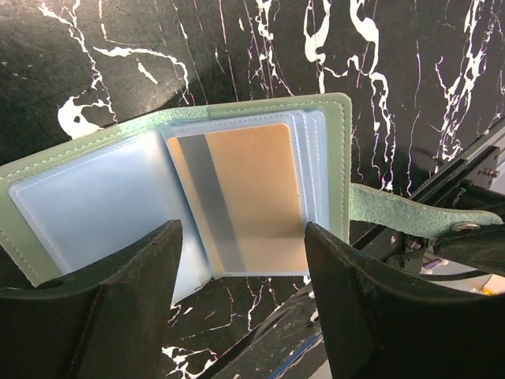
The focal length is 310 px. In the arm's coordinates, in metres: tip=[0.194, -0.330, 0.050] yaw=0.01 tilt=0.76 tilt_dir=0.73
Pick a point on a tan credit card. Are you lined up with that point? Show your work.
Tan credit card: pixel (237, 174)
Spot straight below the gripper: (234, 223)
Error right in the image ≈ -0.001 m
Error up in the image ≈ 0.028 m
Image right, in the arm's axes = (cos(yaw), sin(yaw)) = (cos(0.01), sin(0.01)) = (1.000, 0.010)
Image up, in the arm's axes = (-sin(yaw), cos(yaw)) = (-0.010, 1.000)
Move = error right × image right + error up × image up = -0.001 × (1.000, 0.010) + 0.028 × (-0.010, 1.000) = (-0.001, 0.028) m
Target = tip + move = (0.194, -0.330) + (-0.001, 0.028) = (0.193, -0.302) m
Length of the move = √((-0.001)² + 0.028²) = 0.028 m
Lined up (within 0.02 m)? 0.028 ≥ 0.02, so no
